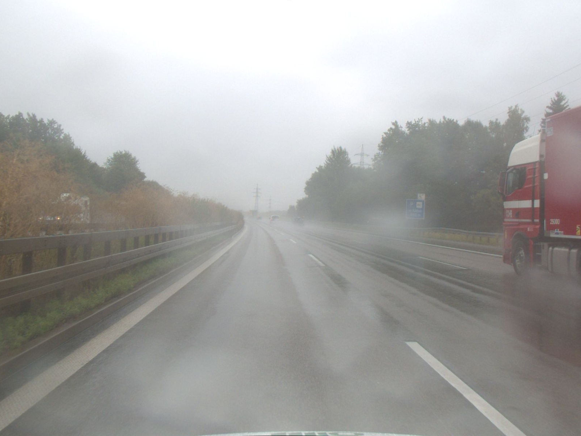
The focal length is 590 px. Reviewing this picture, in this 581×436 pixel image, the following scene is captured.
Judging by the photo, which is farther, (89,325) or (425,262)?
(425,262)

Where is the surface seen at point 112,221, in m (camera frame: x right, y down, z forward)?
(-4.70, 0.09, 15.46)

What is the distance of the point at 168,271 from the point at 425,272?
51.8 m

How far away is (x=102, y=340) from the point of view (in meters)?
7.19

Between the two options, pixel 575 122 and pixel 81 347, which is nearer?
pixel 81 347

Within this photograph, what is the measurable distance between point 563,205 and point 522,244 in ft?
7.65

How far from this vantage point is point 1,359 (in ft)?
19.0

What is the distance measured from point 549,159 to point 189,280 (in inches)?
378

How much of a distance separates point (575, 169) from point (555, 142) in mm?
1459

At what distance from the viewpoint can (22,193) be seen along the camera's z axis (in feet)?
30.9

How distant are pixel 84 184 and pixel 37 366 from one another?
6.19 metres

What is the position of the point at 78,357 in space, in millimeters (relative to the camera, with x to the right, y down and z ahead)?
(-2290, 1431, 6317)

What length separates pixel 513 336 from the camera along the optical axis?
781cm

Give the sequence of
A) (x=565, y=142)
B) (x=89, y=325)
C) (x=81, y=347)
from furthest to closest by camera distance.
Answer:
(x=565, y=142) → (x=89, y=325) → (x=81, y=347)

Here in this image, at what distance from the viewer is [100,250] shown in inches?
534

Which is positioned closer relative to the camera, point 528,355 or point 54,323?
point 528,355

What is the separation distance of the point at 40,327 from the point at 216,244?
22200mm

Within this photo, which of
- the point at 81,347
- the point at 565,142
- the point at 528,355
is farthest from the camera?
the point at 565,142

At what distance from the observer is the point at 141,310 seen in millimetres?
9447

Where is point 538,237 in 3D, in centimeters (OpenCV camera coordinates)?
(665, 50, 1579)

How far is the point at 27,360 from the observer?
19.3 ft

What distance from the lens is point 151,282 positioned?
42.3ft

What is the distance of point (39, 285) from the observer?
757 cm
